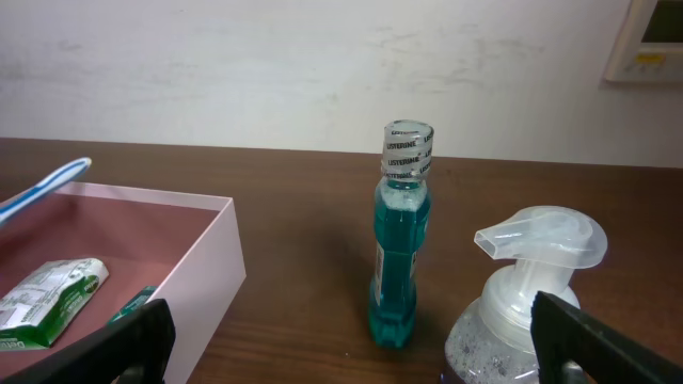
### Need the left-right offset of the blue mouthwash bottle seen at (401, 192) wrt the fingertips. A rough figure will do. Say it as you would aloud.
right by thirty-nine millimetres

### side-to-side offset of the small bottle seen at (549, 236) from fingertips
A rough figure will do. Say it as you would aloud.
right by eighty-five millimetres

